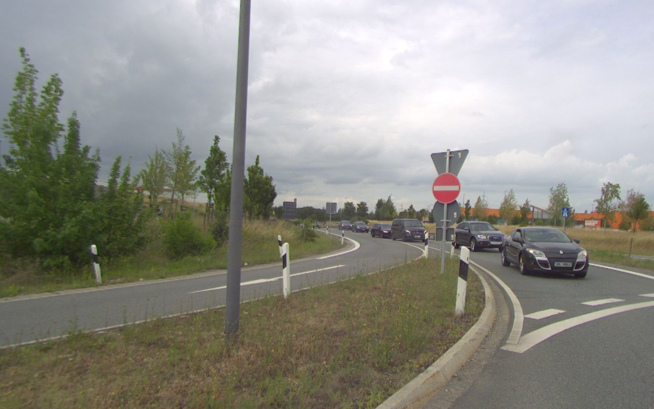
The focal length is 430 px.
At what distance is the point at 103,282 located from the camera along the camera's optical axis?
38.1ft

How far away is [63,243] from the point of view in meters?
13.7

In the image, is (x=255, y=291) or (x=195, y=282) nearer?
(x=255, y=291)

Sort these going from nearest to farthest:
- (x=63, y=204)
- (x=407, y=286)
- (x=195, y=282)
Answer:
(x=407, y=286) < (x=195, y=282) < (x=63, y=204)

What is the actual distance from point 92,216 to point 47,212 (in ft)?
4.41

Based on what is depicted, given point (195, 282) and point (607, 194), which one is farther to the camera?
point (607, 194)

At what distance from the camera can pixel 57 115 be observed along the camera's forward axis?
17170 millimetres

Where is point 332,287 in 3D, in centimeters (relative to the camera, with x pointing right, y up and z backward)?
(12, -164, -876)

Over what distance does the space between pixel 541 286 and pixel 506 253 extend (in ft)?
18.4

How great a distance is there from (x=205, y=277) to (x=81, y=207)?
5.24 meters

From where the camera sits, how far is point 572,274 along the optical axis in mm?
12174

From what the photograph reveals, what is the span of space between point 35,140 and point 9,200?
201 cm

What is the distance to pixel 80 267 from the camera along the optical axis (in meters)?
14.5

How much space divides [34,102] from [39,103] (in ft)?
1.75

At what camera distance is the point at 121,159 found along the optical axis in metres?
16.1

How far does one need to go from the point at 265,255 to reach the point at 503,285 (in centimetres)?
1074

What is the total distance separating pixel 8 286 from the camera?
1153 centimetres

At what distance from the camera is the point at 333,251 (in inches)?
935

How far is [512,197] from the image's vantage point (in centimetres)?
6372

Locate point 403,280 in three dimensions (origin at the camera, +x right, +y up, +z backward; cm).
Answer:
(171, -162, -937)

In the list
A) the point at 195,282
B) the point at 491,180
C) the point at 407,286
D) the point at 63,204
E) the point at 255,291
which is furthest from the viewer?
the point at 63,204

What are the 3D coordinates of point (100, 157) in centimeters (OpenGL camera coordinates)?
(-806, 160, -1569)
